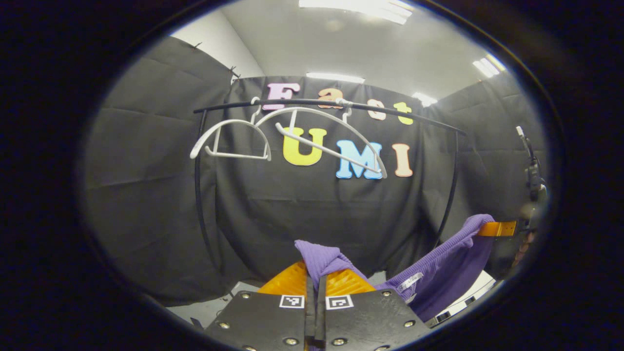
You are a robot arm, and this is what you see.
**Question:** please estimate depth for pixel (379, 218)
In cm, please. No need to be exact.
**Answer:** 107

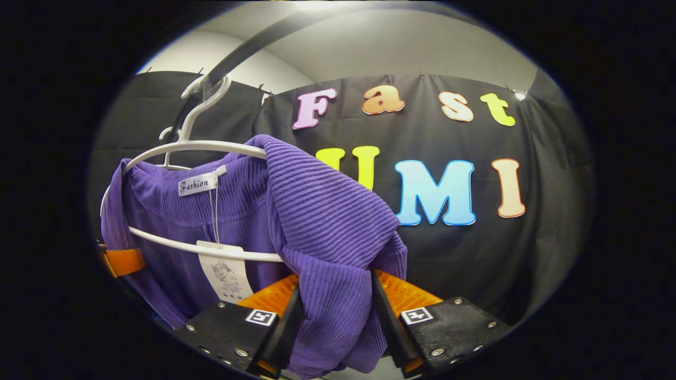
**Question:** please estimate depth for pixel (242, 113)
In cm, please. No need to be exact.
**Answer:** 99

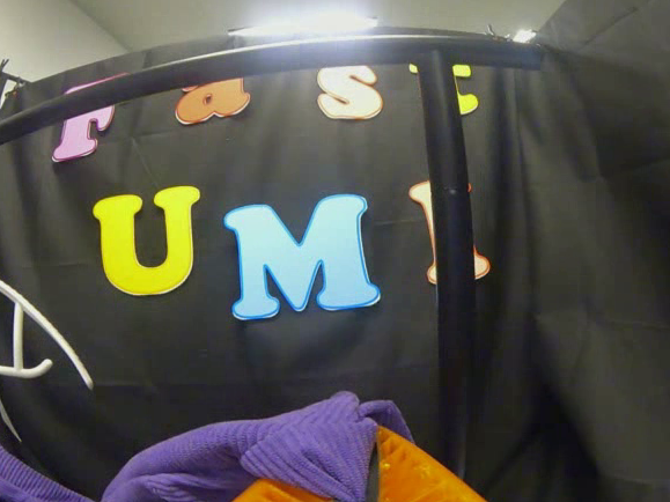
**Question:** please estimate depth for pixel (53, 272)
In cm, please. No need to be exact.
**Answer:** 87

